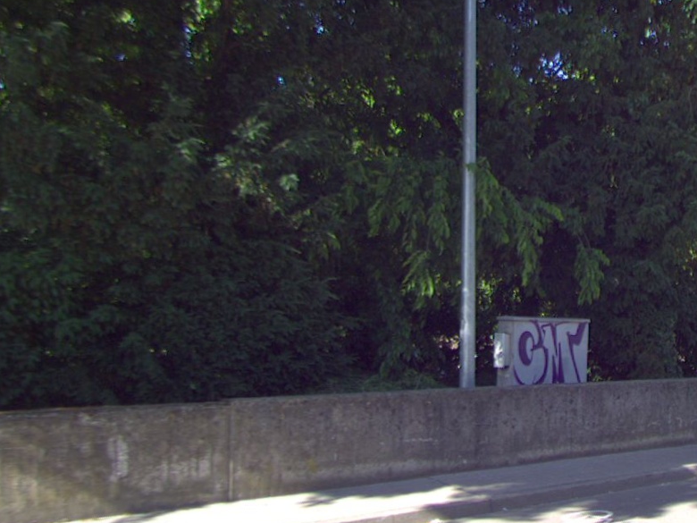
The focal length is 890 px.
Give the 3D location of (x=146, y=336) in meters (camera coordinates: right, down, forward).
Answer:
(-1.85, 0.69, 8.74)

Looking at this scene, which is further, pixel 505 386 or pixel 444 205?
pixel 444 205

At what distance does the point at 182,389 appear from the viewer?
28.7 feet

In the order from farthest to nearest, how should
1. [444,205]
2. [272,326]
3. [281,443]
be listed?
1. [444,205]
2. [272,326]
3. [281,443]

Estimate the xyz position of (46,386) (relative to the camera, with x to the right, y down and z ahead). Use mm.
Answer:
(-2606, 1069, 8298)

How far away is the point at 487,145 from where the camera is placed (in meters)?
10.8

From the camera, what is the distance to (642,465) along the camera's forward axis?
881cm

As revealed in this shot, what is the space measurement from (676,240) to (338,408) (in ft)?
18.5

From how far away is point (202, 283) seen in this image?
8816mm

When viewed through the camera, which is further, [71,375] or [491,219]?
[491,219]

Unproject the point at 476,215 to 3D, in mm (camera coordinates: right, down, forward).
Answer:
(1453, -503, 9973)

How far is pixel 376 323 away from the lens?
1058 centimetres

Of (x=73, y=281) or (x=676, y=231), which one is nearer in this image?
(x=73, y=281)

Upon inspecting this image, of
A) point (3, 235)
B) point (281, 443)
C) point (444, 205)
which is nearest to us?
point (281, 443)

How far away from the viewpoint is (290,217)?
9.16m

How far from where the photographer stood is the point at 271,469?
750 cm

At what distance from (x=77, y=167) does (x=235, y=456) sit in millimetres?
2895

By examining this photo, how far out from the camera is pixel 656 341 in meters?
11.6

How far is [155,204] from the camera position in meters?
8.30

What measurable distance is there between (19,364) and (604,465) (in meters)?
5.54

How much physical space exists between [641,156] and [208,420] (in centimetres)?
677

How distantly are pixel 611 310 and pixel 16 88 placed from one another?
7410 mm

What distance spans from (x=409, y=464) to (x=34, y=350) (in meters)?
3.40
